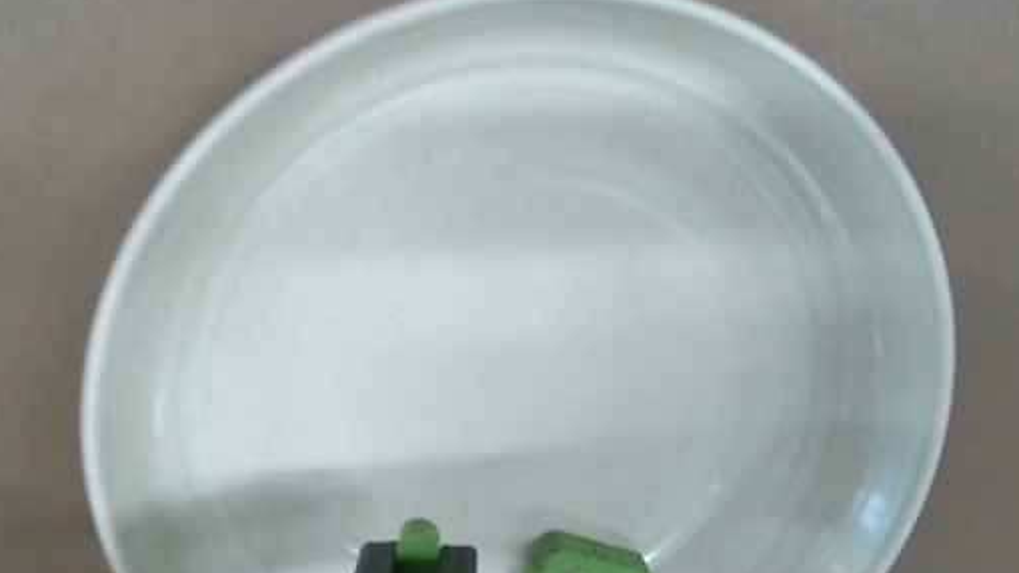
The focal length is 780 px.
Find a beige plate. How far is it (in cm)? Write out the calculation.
Location: (329, 187)
Edges: (100, 295), (953, 375)
Size in the image = √((953 - 100)² + (375 - 295)²) = 857 px
Actual size ≈ 19.1 cm
Depth = focal length · actual size / size in the image = 780 · 19.1 / 857 = 17.4 cm
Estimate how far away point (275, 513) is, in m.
0.192
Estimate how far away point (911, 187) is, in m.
0.168
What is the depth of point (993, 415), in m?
0.220
